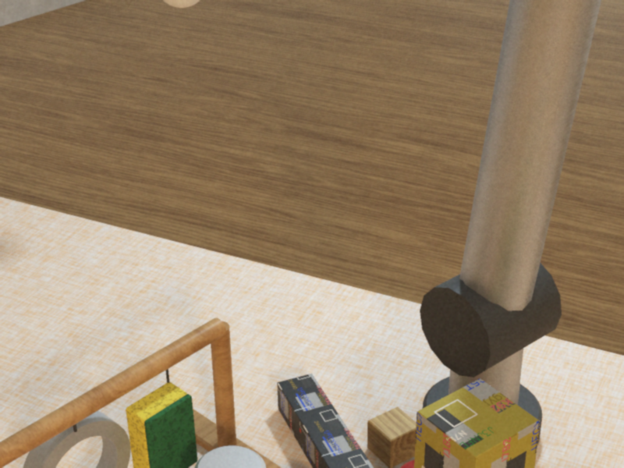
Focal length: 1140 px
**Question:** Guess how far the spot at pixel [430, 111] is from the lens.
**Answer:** approx. 143.7 inches

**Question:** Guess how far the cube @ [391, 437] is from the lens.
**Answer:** approx. 46.7 inches

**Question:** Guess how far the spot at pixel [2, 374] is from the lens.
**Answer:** approx. 53.1 inches

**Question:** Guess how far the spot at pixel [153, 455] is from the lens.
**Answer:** approx. 42.8 inches

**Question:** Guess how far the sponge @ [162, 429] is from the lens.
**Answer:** approx. 42.6 inches

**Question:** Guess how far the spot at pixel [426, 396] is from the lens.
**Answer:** approx. 49.4 inches

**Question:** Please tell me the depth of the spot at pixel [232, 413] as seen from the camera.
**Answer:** approx. 47.0 inches

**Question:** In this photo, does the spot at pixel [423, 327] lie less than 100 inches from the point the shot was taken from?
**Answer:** yes

